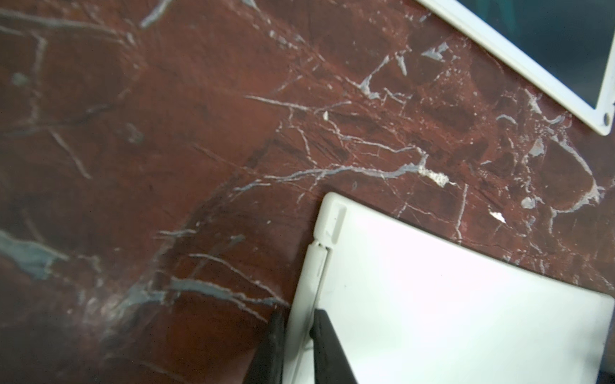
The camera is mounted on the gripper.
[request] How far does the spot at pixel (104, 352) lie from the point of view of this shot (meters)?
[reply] 0.078 m
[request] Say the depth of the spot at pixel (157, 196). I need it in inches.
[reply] 3.1 in
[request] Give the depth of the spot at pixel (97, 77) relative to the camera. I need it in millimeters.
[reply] 71 mm
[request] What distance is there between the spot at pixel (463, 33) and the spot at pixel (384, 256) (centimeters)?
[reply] 11.0 cm
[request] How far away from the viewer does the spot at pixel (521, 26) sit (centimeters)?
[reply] 13.1 cm
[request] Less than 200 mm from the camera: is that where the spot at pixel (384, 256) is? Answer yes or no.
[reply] yes
